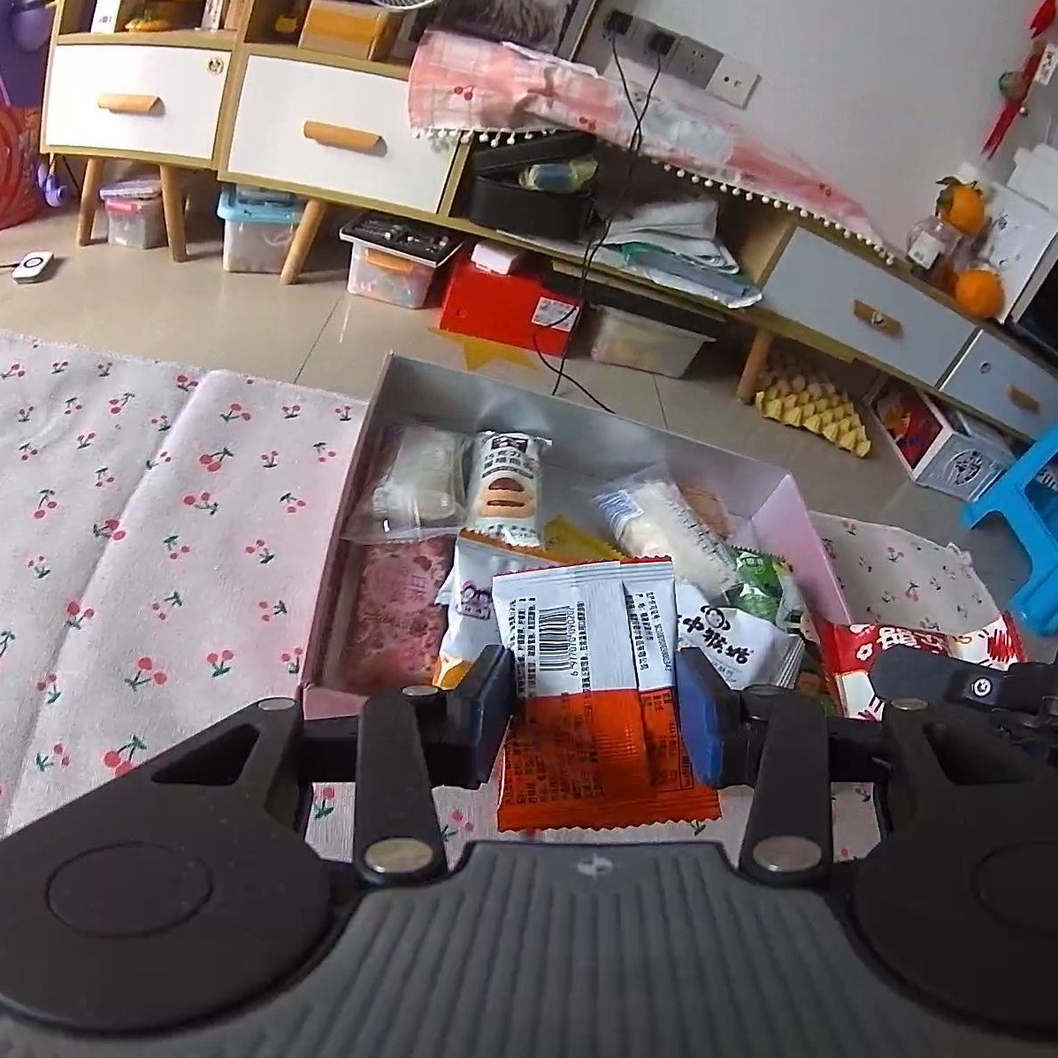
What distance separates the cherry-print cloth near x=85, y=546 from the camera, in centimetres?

22 cm

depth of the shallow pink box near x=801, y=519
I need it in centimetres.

37 cm

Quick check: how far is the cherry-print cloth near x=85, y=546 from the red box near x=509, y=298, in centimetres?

89 cm

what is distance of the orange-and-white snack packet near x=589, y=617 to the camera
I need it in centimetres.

15 cm

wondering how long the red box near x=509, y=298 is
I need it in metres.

0.23 m

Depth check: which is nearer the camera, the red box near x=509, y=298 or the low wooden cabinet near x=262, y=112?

the low wooden cabinet

